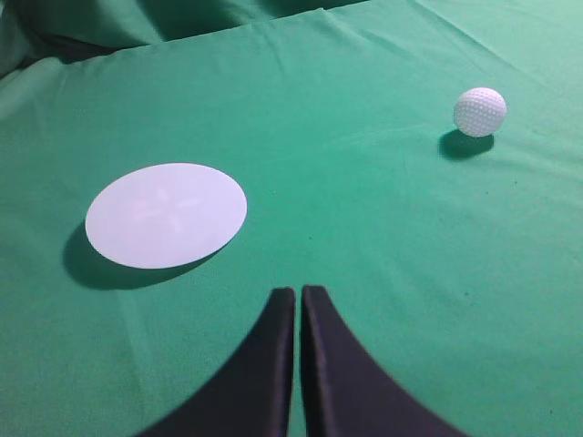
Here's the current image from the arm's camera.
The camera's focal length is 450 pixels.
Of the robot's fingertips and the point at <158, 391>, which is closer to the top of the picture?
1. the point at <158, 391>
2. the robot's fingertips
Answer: 2
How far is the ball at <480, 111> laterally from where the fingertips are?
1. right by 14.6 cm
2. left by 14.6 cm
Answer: 1
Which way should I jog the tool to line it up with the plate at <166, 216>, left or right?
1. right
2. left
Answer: 2
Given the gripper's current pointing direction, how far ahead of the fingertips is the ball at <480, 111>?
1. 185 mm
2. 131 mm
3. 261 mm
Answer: 3
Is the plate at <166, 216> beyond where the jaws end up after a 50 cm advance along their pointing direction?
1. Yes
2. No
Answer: 2
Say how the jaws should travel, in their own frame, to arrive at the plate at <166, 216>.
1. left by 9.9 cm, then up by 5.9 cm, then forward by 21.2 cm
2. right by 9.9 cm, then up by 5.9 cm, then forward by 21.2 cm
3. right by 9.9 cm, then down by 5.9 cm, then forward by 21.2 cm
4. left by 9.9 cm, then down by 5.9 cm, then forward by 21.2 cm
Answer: 4
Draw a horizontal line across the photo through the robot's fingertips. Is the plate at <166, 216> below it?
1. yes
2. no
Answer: 2
